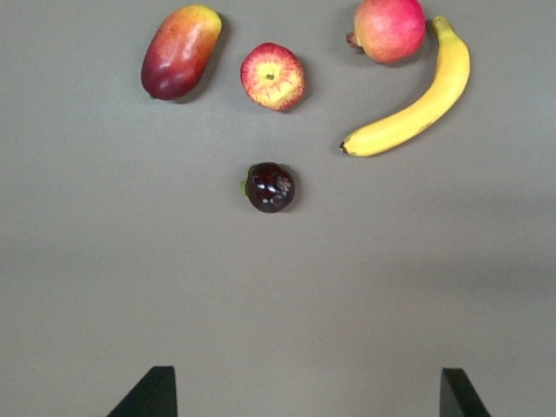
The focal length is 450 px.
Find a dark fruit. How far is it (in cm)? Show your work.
Location: (269, 187)
Edge pixels: (244, 187), (294, 187)
Size in pixels = 294 − 244 = 50 px
Real size ≈ 5.9 cm
Distance = focal length × real size ÷ size in pixels = 450 × 5.9 ÷ 50 = 53.1 cm
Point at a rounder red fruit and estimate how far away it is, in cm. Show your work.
Location: (388, 26)
Edge pixels: (355, 21), (426, 31)
Size in pixels = √((426 − 355)² + (31 − 21)²) = 72 px
Real size ≈ 7.8 cm
Distance = focal length × real size ÷ size in pixels = 450 × 7.8 ÷ 72 = 48.8 cm
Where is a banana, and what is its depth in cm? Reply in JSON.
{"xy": [433, 104], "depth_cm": 51.3}
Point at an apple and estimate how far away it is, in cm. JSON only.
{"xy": [271, 77], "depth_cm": 49.1}
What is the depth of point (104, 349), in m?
0.628
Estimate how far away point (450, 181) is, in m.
0.562
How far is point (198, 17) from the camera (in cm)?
50.1
